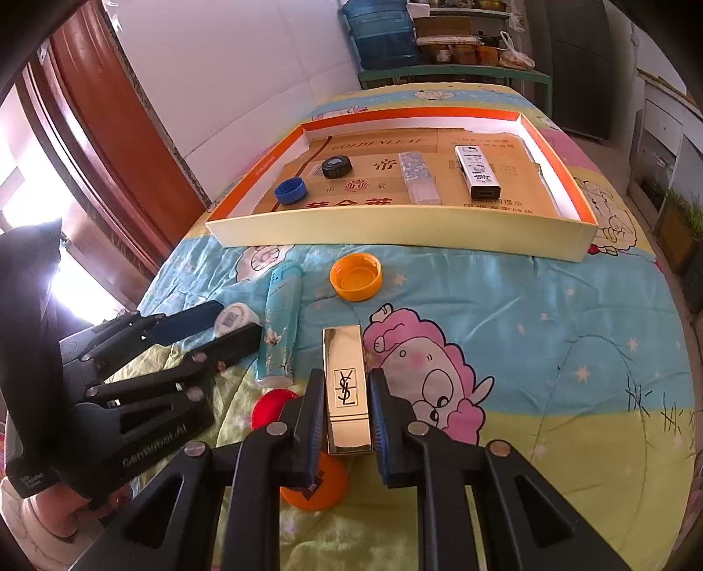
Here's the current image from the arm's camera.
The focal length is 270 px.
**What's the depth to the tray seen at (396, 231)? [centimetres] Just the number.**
16.4

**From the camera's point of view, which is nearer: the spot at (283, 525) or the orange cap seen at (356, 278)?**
spot at (283, 525)

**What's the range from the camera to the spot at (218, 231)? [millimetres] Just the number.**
212

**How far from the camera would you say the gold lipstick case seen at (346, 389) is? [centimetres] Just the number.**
11.6

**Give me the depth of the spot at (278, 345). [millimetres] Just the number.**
145

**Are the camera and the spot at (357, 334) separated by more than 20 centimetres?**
No.

